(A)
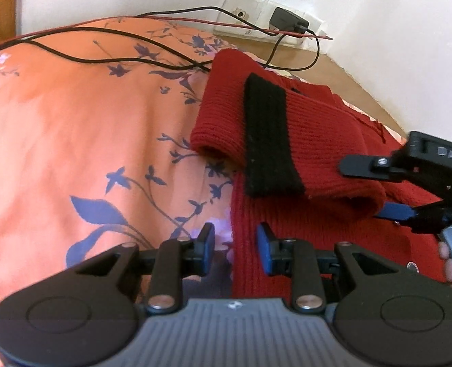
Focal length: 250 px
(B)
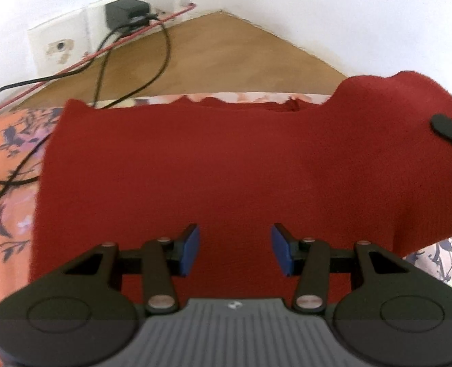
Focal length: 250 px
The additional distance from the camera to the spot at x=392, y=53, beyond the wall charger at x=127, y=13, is 8.7 cm.
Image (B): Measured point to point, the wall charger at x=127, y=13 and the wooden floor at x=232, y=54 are 20.1 cm apart.
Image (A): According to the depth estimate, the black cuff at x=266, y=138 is 18.9 cm from the camera.
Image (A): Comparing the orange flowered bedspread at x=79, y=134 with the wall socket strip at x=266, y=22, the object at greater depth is the wall socket strip.
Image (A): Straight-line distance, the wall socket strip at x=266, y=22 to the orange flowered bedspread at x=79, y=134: 44.3 cm.
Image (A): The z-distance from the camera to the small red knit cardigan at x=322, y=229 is 20.0 cm.
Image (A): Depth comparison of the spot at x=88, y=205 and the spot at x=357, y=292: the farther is the spot at x=88, y=205.
